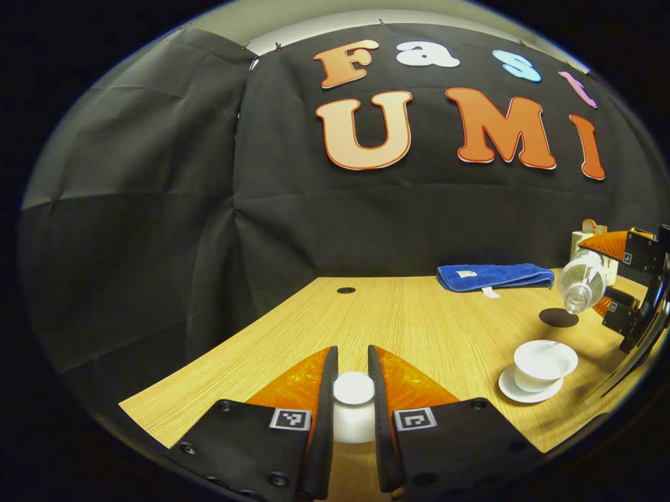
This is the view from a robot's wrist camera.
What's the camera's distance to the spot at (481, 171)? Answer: 51.6 centimetres
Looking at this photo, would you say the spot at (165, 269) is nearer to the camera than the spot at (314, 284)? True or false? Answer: True
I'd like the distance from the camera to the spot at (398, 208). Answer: 64.8 centimetres
